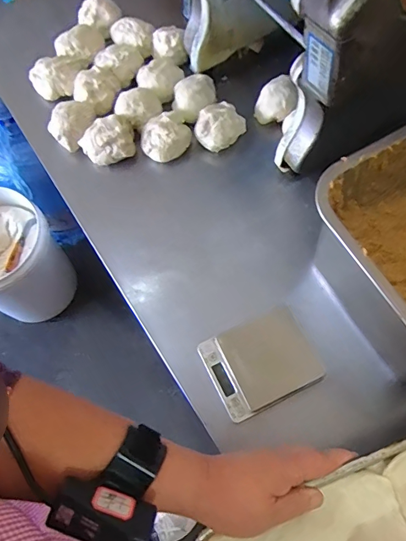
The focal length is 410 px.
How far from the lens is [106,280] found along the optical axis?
4.607 feet

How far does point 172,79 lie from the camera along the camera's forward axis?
0.654 m

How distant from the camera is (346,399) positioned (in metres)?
0.480

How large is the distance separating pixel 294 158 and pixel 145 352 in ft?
2.942

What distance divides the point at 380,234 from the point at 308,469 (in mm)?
314

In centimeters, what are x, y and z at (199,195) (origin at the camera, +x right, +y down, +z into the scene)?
(-0.3, -10.6, 60.2)

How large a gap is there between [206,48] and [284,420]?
0.550 meters

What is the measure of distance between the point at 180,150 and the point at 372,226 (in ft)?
0.961

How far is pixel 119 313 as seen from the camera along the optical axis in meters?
1.331

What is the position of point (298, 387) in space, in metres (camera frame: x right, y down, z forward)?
(0.111, 0.136, 0.466)

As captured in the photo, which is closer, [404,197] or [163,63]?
[404,197]

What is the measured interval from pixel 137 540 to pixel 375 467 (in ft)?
0.737

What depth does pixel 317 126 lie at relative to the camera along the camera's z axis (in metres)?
0.514

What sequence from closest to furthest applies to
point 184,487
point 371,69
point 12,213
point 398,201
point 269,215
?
point 184,487 → point 371,69 → point 398,201 → point 269,215 → point 12,213

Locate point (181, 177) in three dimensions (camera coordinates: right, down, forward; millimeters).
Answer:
(-31, -134, 616)

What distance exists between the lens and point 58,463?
29.2 centimetres

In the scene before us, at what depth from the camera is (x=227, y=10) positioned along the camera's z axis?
2.005ft

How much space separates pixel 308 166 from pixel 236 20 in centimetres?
25.2

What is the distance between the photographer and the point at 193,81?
643 millimetres

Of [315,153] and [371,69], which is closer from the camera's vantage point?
[371,69]

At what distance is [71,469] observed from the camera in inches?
11.54

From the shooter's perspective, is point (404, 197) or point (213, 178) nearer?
point (404, 197)

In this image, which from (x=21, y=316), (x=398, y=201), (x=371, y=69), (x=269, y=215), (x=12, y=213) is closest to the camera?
(x=371, y=69)
